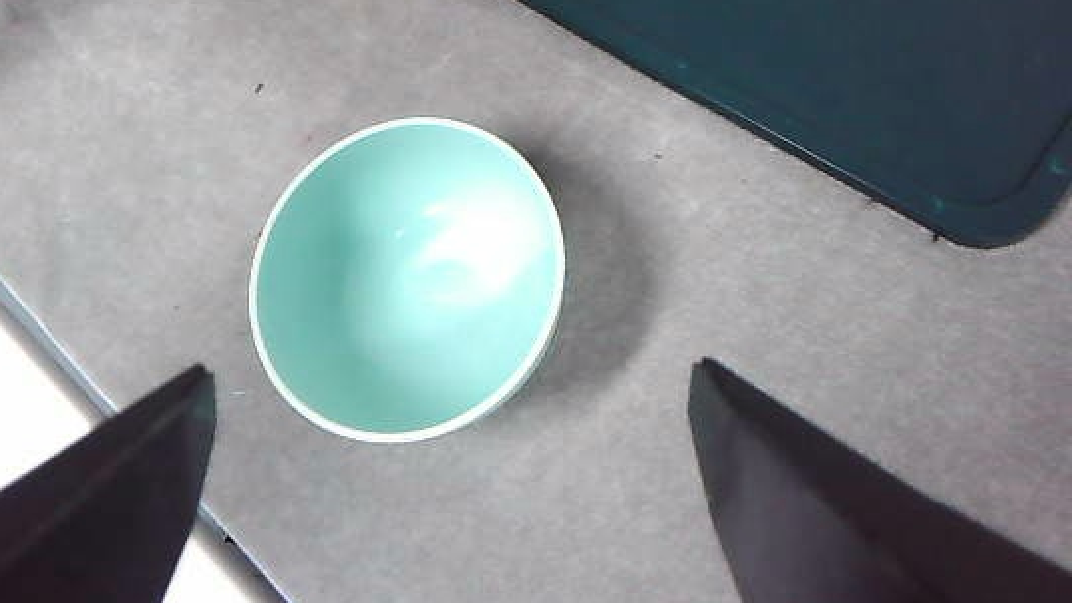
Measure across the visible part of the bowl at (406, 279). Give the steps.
Physical size ≈ 11.9 cm
Edges: (405, 120), (405, 442)
Size in pixels = 442 - 120 = 322 px
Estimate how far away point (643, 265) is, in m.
0.353
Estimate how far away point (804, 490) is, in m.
0.089
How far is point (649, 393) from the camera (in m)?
0.335
